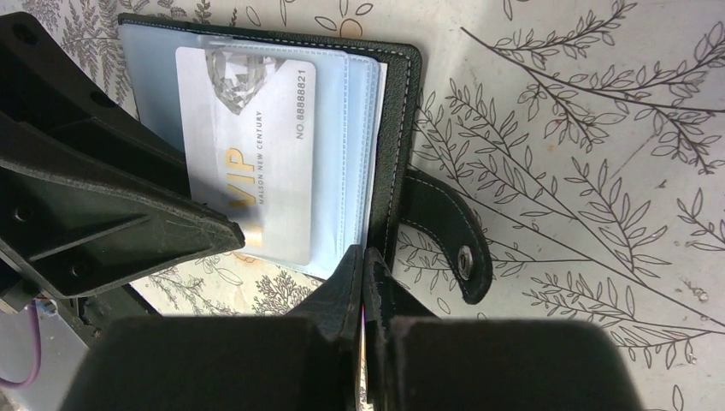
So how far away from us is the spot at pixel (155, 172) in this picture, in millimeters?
155 mm.

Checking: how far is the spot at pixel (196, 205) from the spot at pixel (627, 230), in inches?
5.8 in.

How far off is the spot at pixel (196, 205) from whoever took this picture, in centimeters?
14.2 cm.

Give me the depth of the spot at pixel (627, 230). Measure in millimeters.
107 mm.

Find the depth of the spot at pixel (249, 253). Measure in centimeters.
16.9 cm.

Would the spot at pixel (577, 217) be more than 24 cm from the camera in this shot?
No.

